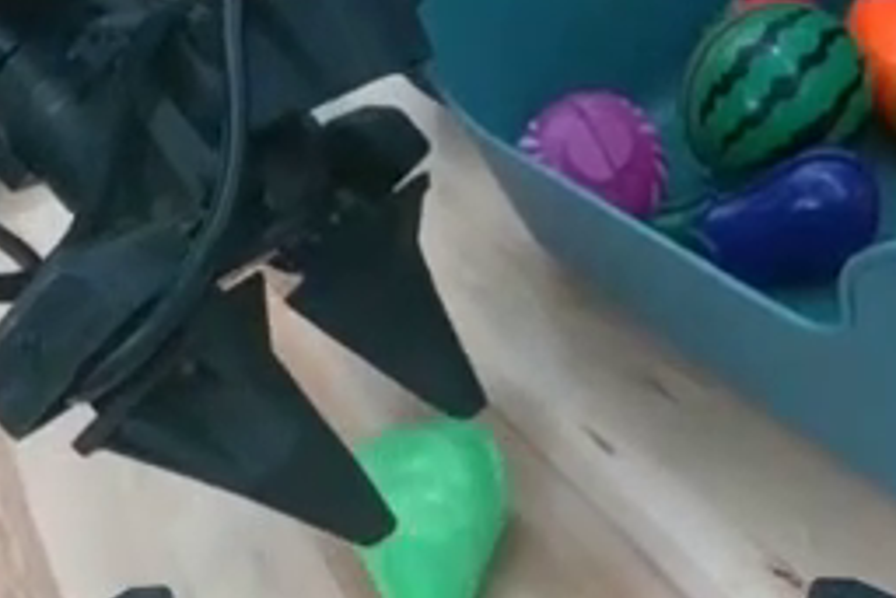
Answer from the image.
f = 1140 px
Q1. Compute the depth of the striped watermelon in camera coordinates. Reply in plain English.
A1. Roughly 14.3 inches.

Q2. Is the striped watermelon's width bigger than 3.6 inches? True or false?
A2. false

